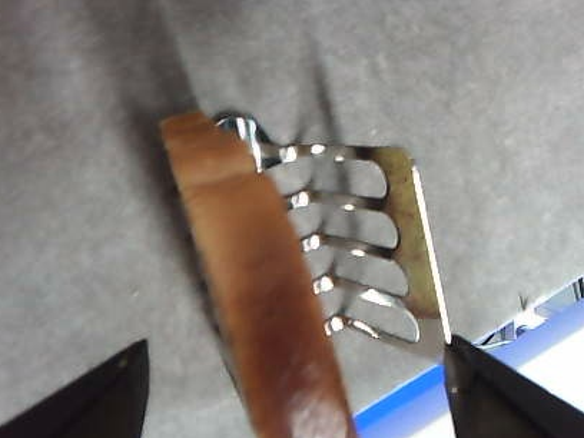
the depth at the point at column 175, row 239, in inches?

9.5 inches

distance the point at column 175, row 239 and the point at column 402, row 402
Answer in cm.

13.7 centimetres

